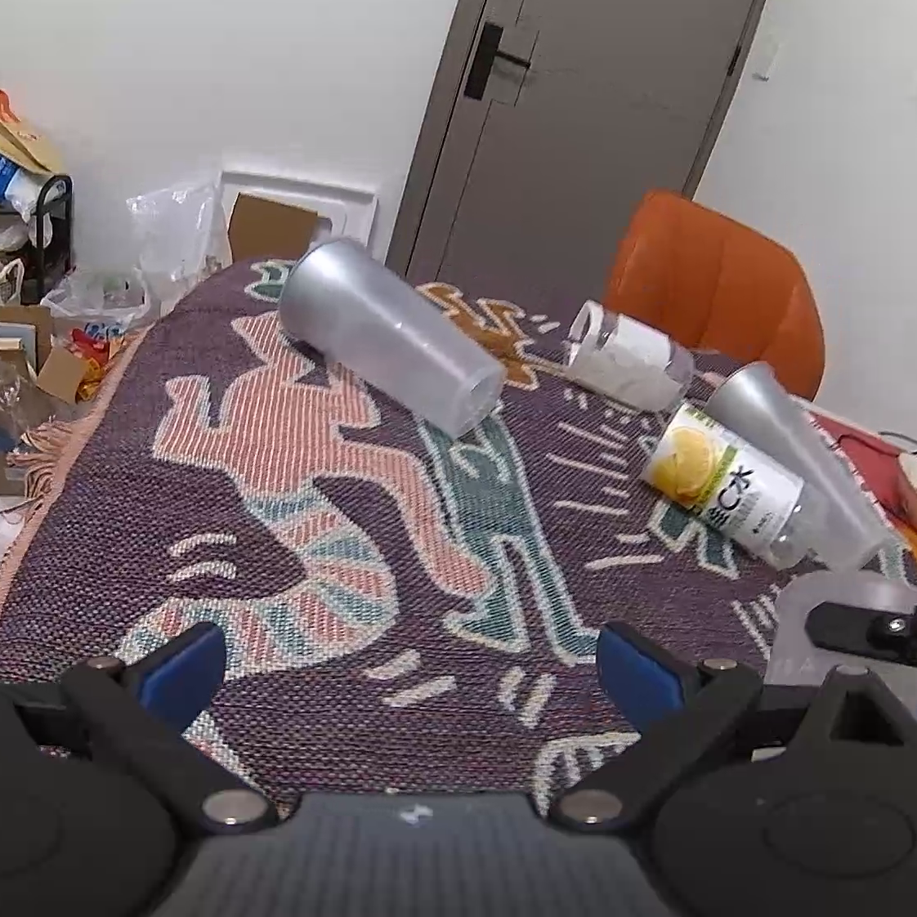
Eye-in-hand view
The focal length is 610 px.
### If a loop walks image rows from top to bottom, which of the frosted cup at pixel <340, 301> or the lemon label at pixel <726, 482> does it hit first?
the frosted cup

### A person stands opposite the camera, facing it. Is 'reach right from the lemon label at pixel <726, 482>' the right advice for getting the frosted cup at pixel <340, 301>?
yes

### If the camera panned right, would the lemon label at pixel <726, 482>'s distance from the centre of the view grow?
no

